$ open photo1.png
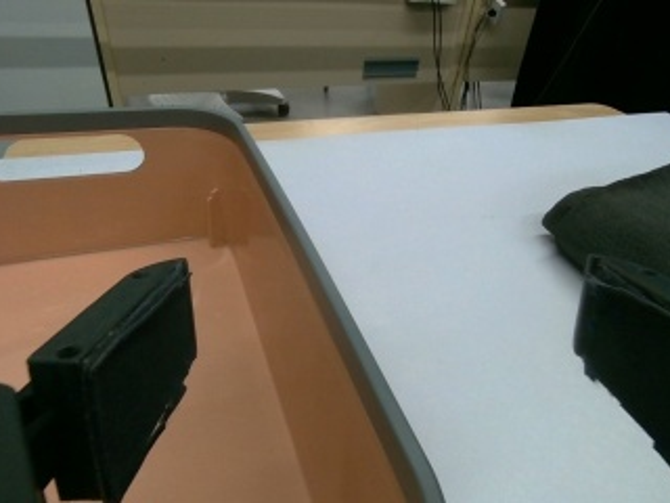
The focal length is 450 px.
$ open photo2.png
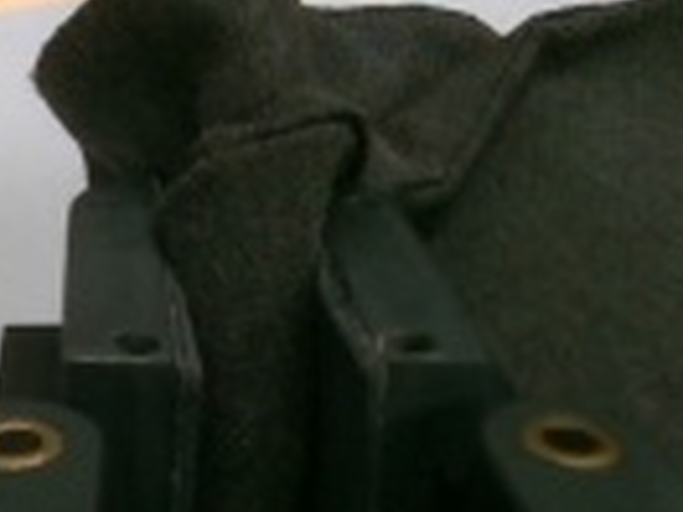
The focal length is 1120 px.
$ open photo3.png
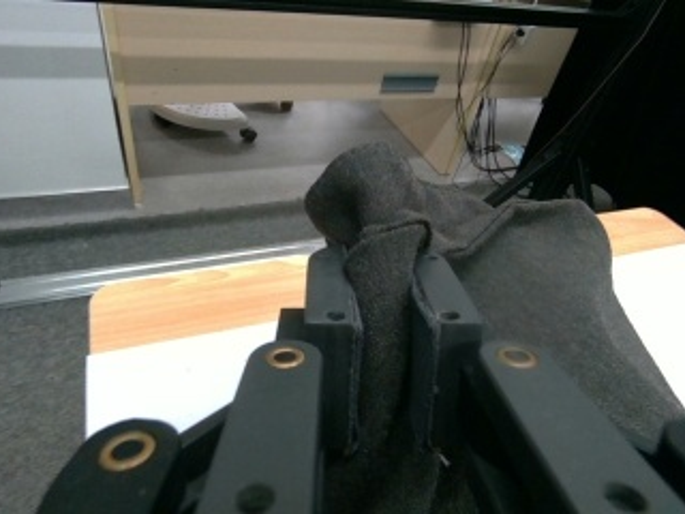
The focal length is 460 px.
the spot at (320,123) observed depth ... 2.033m
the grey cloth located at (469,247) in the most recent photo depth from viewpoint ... 0.138m
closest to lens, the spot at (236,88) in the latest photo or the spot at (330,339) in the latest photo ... The spot at (330,339) in the latest photo
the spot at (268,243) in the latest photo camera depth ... 1.404m
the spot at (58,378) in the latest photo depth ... 0.977m
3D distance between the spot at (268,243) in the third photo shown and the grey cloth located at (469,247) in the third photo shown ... 1.294m
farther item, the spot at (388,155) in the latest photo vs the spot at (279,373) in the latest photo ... The spot at (388,155) in the latest photo
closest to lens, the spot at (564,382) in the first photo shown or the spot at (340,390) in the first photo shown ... The spot at (340,390) in the first photo shown
